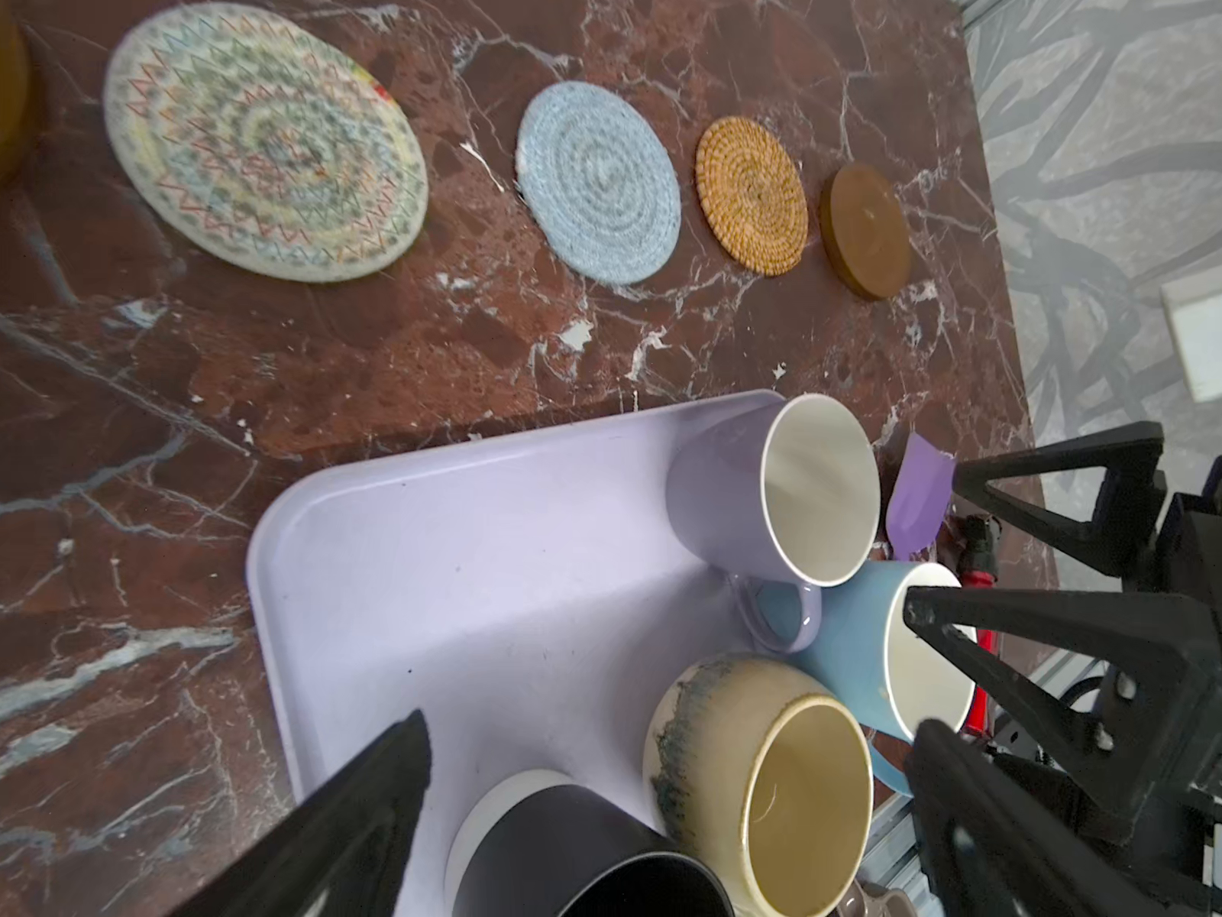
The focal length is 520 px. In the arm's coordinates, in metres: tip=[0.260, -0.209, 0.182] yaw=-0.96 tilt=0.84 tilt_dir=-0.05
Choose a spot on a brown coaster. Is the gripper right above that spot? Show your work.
Brown coaster: pixel (865, 231)
Spot straight below the gripper: (449, 634)
Gap right in the picture: about 0.310 m
Gap up in the picture: about 0.280 m
Picture right, in the arm's axes = (cos(yaw), sin(yaw)) = (cos(-0.96), sin(-0.96)) = (0.574, -0.819)
Picture up, in the arm's axes = (-sin(yaw), cos(yaw)) = (0.819, 0.574)
Move = gap right * picture right + gap up * picture up = 0.310 * (0.574, -0.819) + 0.280 * (0.819, 0.574) = (0.407, -0.093) m
Target = tip + move = (0.260, -0.209) + (0.407, -0.093) = (0.667, -0.302) m
Distance to move = sqrt(0.407^2 + (-0.093)^2) = 0.417 m
Lined up (within 0.02 m)? 0.417 >= 0.02, so no
